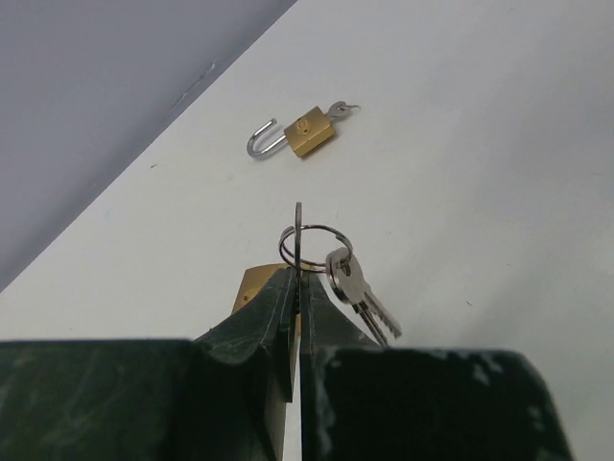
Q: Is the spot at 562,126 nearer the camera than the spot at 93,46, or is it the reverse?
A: The spot at 562,126
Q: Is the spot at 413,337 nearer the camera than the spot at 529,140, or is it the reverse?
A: The spot at 413,337
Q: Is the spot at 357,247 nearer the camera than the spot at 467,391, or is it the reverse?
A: The spot at 467,391
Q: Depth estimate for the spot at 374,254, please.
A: 23.7 centimetres
